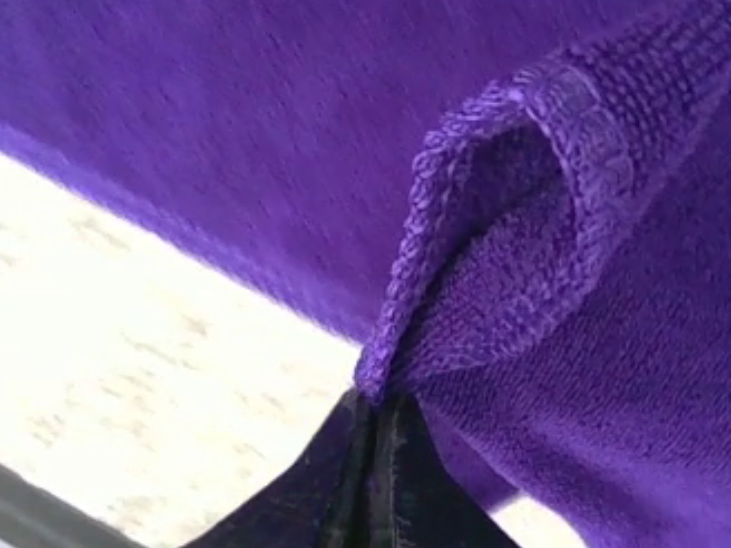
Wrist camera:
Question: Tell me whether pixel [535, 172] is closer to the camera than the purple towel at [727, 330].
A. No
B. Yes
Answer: B

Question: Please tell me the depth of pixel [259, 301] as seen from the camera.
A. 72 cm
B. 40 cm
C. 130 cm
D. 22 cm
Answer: D

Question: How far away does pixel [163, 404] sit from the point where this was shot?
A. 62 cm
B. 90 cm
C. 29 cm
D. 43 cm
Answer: C

